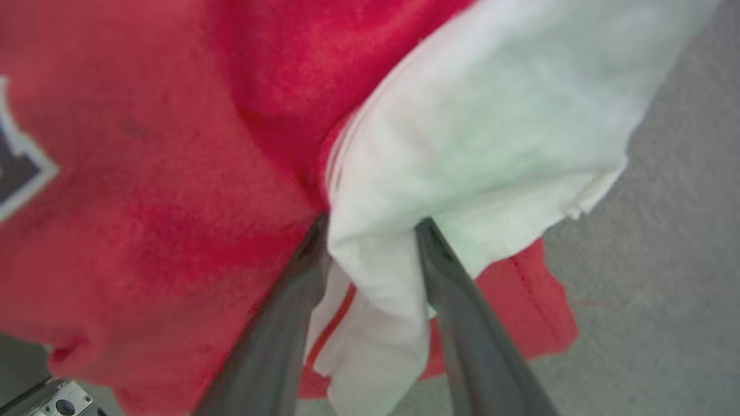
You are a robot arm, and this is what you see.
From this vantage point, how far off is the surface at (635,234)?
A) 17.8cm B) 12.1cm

B

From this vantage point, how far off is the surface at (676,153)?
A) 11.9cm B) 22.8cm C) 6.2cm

A

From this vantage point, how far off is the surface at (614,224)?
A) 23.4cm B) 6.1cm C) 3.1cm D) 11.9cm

D

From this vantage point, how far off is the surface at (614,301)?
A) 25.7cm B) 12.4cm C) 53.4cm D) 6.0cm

B

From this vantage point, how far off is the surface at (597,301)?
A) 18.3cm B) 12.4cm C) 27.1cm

B

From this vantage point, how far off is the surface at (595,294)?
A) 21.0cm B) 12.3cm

B

